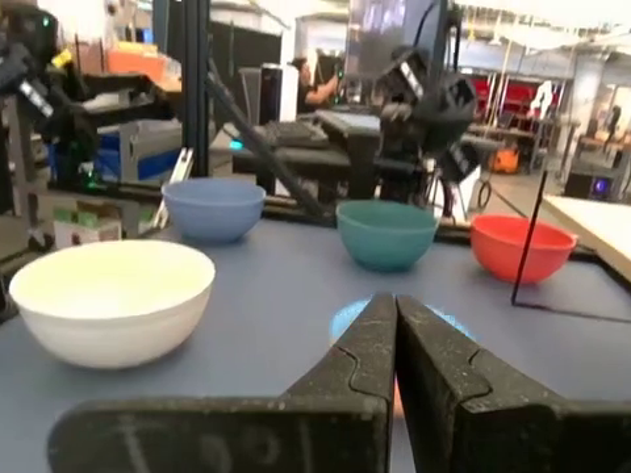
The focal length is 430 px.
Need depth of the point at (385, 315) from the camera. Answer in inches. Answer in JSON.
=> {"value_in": 3.4}
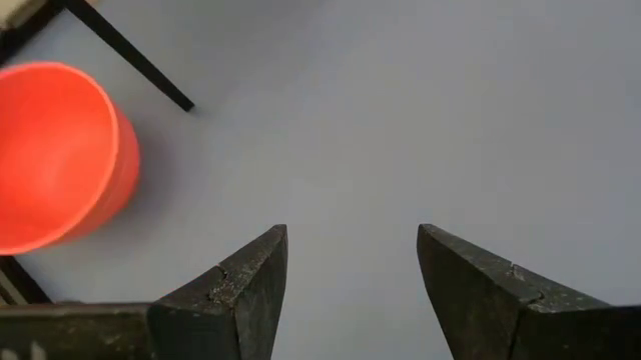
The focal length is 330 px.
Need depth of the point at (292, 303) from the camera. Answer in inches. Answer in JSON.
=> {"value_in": 11.1}
